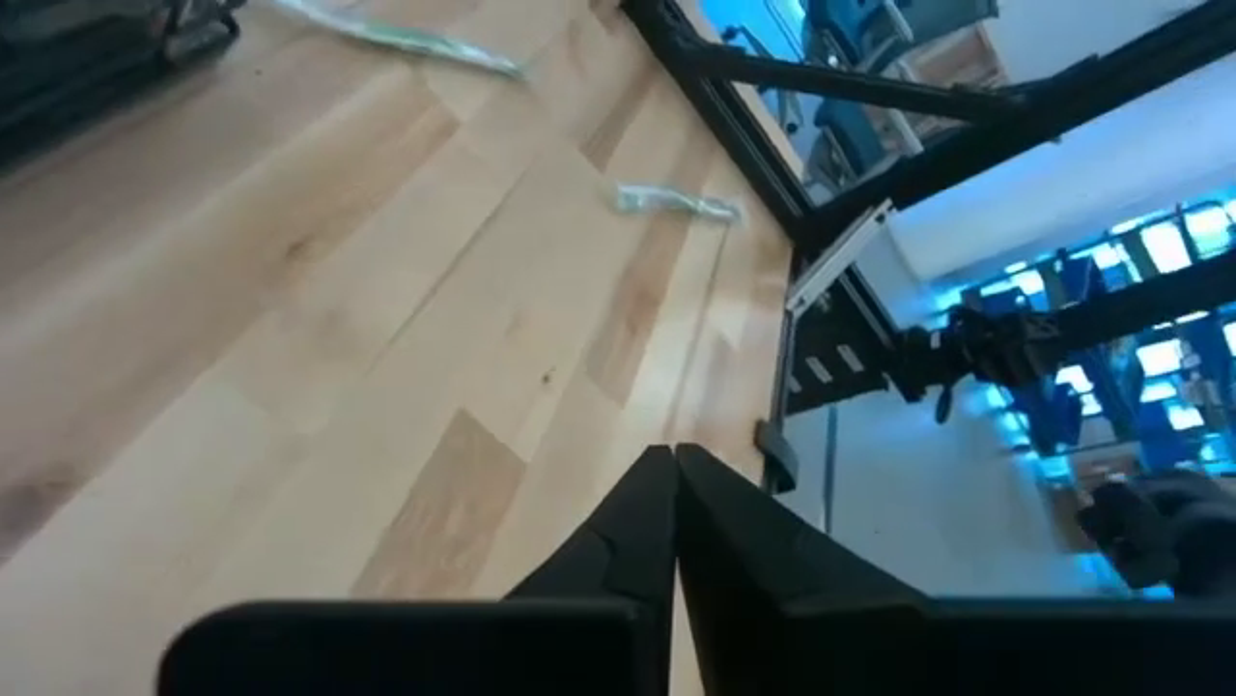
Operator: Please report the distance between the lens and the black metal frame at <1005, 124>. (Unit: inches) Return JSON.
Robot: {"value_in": 21.5}
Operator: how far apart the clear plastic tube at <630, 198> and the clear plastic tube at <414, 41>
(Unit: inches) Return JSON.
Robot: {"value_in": 7.0}
